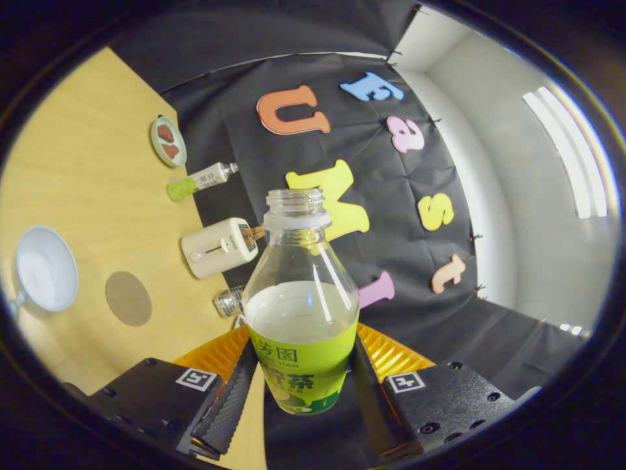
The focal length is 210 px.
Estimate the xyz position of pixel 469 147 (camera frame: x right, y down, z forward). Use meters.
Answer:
(1.127, -0.731, 1.054)

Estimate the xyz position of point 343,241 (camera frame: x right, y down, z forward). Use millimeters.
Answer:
(119, 30, 819)

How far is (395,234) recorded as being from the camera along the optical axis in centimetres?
86.3

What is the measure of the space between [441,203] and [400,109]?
1.970 ft

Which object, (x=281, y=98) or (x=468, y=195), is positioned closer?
(x=281, y=98)

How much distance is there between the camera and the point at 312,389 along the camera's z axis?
0.307ft

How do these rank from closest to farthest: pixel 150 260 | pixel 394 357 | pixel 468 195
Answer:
pixel 394 357, pixel 150 260, pixel 468 195

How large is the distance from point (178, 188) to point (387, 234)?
2.600 ft

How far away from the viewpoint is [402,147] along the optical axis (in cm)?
83.5

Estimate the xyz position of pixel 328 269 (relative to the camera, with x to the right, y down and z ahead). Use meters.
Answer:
(0.007, 0.019, 0.097)

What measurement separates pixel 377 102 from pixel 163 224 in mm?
1072

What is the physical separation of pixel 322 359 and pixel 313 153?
2.651ft

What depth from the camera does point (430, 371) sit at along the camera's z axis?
0.06 meters

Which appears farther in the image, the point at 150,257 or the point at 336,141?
the point at 336,141

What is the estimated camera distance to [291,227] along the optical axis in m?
0.09

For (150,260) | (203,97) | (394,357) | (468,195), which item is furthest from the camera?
(468,195)

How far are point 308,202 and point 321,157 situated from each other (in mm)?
757

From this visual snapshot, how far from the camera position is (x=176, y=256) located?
0.47 m

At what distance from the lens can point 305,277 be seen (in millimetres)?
92

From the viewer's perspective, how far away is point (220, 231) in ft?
1.53

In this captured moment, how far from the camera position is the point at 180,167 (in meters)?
0.63

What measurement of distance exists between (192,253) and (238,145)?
0.51 m

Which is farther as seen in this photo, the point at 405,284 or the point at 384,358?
the point at 405,284
